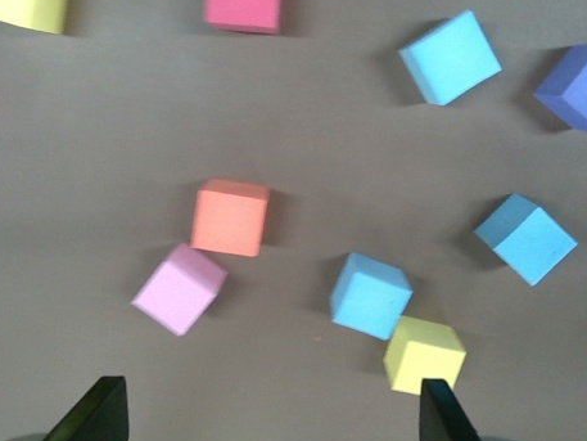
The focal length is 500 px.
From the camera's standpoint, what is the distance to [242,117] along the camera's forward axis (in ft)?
1.705

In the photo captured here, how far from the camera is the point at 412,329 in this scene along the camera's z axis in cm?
54.6

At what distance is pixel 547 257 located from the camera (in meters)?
0.487

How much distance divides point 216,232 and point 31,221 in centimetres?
22.7

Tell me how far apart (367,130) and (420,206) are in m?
0.101

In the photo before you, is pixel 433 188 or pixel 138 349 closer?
pixel 433 188

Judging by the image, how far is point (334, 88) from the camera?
1.669 ft

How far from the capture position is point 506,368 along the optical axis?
1.934 ft

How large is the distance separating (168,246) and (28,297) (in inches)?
7.10

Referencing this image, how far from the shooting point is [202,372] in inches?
23.75

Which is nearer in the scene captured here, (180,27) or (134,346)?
(180,27)

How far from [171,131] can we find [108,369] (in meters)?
0.301

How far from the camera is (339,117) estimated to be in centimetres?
51.7

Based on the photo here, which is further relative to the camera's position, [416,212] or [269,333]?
[269,333]

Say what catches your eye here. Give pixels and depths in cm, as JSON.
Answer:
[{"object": "yellow cube", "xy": [423, 354], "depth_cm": 52.2}]

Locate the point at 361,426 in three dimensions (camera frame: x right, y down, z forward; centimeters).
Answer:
(8.5, 25.6, 61.8)

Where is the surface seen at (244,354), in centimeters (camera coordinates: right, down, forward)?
(-5.8, 15.9, 59.5)

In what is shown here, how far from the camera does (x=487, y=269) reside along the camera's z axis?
557mm
